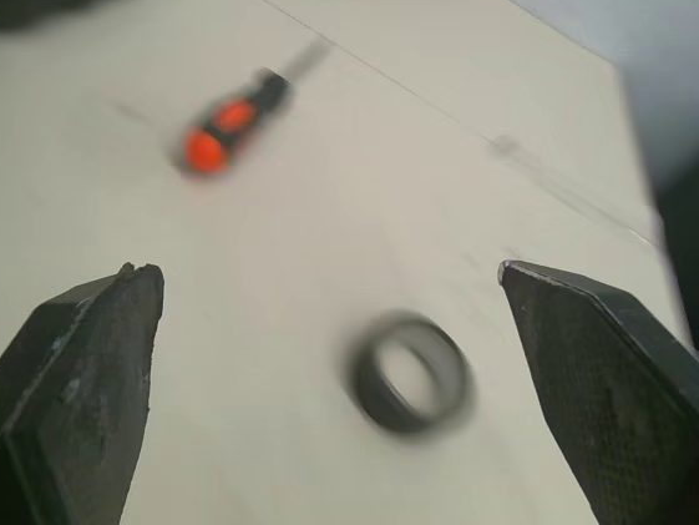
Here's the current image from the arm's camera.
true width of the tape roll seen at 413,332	4.8 cm
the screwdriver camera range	23.9 cm
